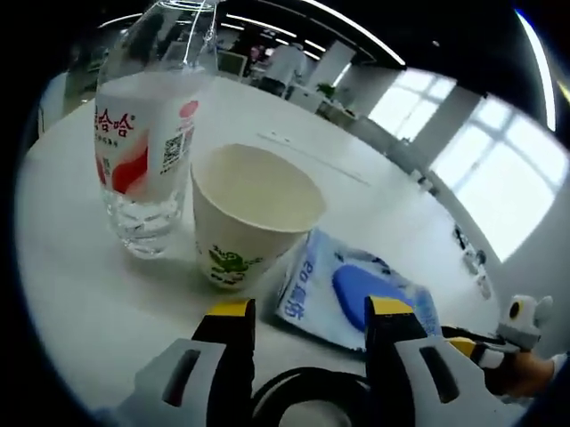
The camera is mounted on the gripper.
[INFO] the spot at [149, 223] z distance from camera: 78 millimeters
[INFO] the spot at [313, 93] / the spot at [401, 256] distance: 3044 millimeters
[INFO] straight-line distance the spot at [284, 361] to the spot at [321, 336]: 33 millimeters
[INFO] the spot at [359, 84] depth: 4221 millimeters
